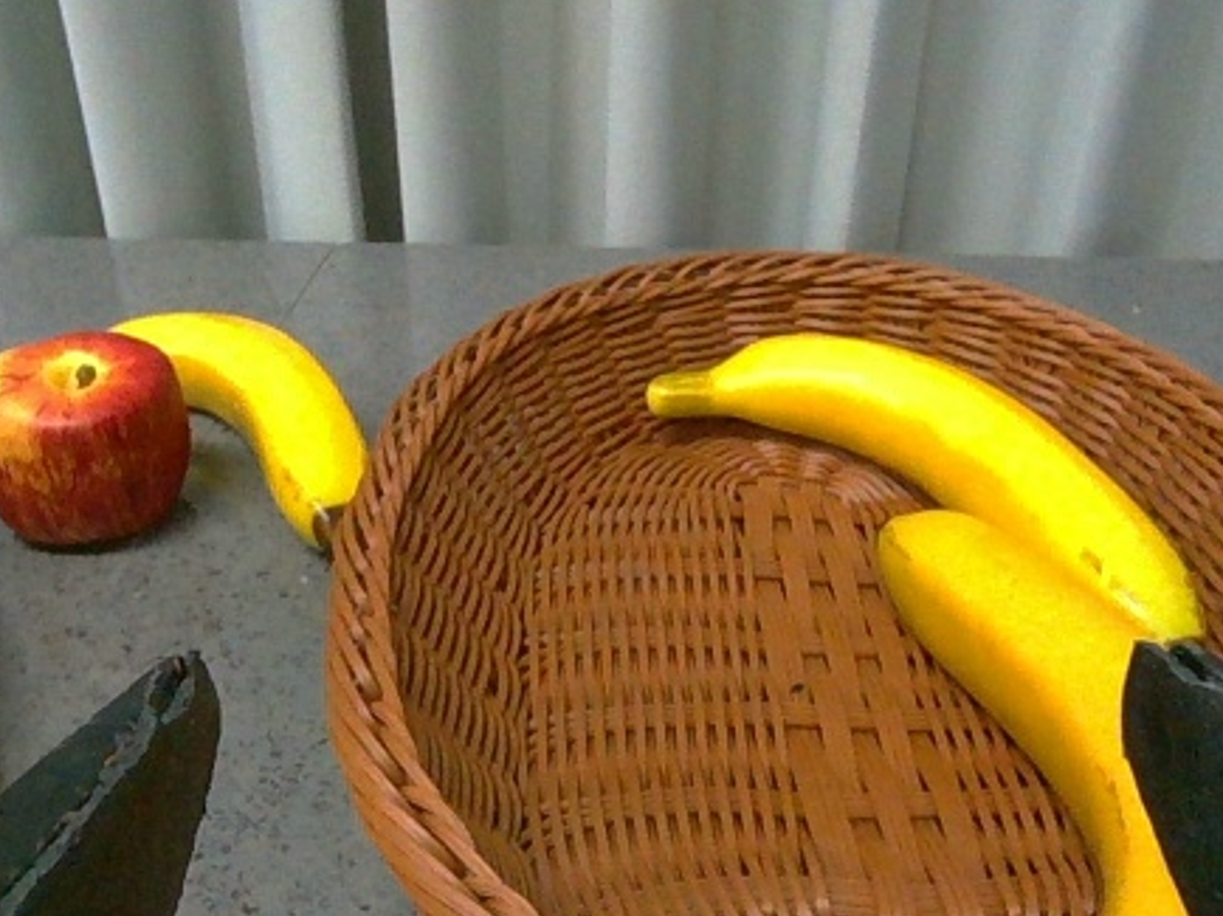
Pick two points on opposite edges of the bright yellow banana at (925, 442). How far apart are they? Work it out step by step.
Real span ≈ 15.5 cm
Edges: (730, 357), (1174, 550)
Span in the image = √((1174 - 730)² + (550 - 357)²) = 484 px
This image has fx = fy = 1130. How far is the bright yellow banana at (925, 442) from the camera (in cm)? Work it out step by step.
Depth = focal length × real span / span in the image = 1130 × 15.5 / 484 = 36.2 cm
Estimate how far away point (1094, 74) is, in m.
0.595
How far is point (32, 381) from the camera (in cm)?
36.5
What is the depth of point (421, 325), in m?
0.543
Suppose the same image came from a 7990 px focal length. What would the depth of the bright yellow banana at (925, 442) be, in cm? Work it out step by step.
Depth = focal length × real span / span in the image = 7990 × 15.5 / 484 = 255.9 cm
